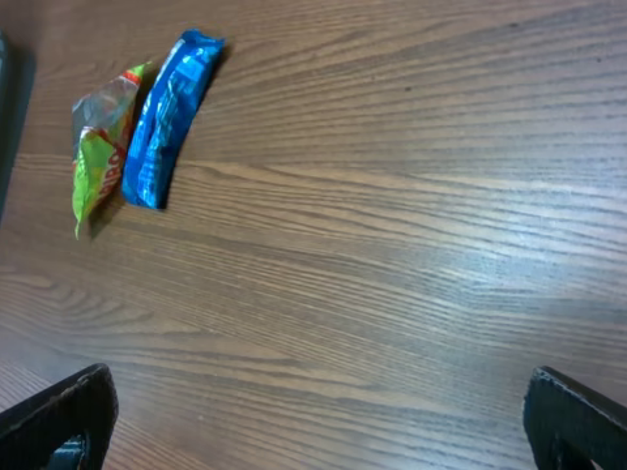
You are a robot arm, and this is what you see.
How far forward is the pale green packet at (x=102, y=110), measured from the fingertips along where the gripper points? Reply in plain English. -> Something like 38.6 centimeters.
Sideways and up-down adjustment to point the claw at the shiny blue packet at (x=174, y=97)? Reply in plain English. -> Roughly 14.4 centimeters left and 2.0 centimeters up.
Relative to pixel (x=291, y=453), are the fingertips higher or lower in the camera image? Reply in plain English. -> In the camera image, the fingertips appear higher than pixel (x=291, y=453).
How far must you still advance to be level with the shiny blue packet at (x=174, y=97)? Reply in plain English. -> About 36.4 centimeters along the axis.
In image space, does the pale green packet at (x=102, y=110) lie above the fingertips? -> Yes.
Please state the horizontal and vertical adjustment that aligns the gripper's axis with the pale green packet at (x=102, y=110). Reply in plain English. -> That's 23.0 centimeters left and 0.5 centimeters up.
